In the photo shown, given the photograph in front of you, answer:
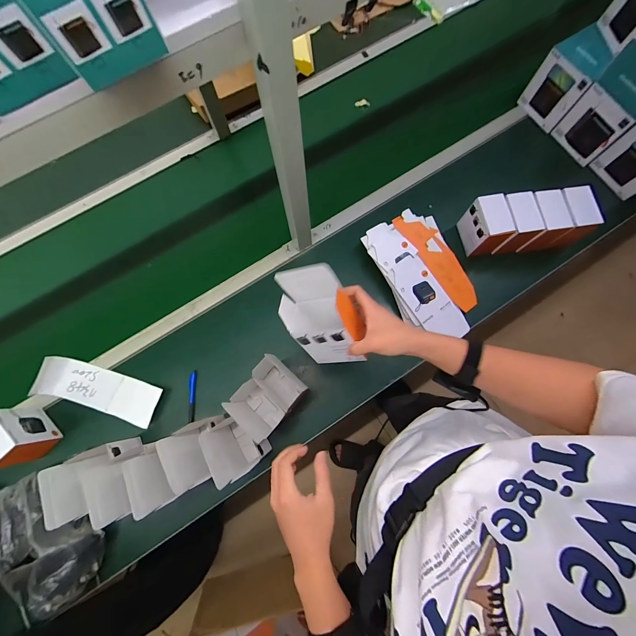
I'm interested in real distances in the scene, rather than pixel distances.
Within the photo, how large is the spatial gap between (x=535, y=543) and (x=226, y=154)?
106.4 cm

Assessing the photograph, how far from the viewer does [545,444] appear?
0.981 feet

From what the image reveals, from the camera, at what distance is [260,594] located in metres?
0.986

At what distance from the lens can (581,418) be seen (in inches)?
14.82

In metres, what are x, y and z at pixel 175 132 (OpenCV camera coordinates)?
(-0.440, -0.573, 0.920)

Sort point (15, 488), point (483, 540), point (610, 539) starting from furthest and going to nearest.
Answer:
point (15, 488), point (483, 540), point (610, 539)

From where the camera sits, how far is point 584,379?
1.154ft

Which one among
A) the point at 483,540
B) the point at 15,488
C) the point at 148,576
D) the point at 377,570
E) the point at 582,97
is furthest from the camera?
the point at 148,576

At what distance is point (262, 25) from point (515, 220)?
0.617 m

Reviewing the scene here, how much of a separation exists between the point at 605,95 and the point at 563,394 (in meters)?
0.758

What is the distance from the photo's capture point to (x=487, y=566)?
0.823 ft

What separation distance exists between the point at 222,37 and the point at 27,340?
3.378 feet

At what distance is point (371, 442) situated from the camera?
4.195 ft

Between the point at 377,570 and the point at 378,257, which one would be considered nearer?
the point at 377,570

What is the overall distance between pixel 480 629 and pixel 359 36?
1335mm

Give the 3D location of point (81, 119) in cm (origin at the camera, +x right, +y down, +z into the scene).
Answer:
(-25.7, -21.6, 32.5)

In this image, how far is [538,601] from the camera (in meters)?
0.205

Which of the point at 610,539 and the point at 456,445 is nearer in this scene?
the point at 610,539

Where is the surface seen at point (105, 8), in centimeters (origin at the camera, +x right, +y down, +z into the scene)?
(-17.5, -25.5, 24.5)

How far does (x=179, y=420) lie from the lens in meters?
0.677

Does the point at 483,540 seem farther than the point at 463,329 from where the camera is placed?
No

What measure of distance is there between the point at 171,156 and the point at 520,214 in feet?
3.002

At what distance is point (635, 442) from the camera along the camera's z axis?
0.241 metres
